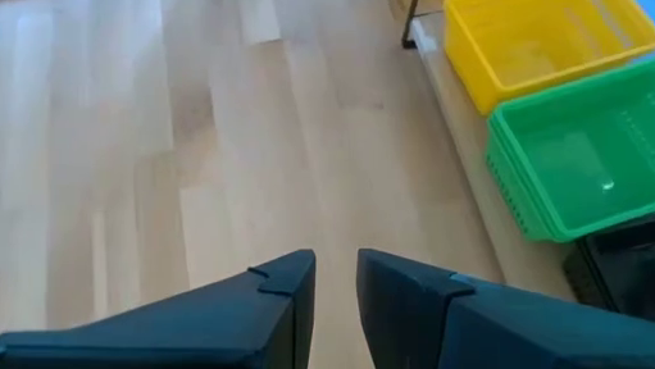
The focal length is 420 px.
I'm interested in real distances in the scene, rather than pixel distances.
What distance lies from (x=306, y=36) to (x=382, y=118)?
144 millimetres

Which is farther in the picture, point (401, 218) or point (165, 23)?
point (165, 23)

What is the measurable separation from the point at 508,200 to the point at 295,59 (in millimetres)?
281

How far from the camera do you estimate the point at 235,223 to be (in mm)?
410

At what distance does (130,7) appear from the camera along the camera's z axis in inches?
20.52

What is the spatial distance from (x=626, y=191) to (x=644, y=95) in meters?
0.085

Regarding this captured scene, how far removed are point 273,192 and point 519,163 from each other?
22.6cm

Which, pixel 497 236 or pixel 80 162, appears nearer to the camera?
pixel 497 236

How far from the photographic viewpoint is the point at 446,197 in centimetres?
42.9

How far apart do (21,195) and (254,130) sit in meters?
0.256

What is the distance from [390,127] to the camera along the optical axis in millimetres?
460

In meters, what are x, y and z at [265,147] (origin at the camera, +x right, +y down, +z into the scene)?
(-0.067, -0.039, 0.445)

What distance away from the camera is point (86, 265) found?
38.6 centimetres

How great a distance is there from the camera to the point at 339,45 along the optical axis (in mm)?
505

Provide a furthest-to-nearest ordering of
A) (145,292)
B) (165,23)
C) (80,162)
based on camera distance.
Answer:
(165,23), (80,162), (145,292)

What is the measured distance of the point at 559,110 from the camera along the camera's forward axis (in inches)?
14.98

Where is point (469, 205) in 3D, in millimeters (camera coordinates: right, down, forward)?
(141, 21, 426)

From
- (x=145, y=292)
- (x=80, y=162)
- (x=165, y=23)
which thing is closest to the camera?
(x=145, y=292)

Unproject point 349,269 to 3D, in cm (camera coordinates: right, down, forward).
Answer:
(2.0, 8.1, 39.6)

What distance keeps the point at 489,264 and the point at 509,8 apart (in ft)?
0.827

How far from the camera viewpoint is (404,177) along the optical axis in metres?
0.437

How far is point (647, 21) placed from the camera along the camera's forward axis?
1.219 ft

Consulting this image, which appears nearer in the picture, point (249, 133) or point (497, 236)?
point (497, 236)
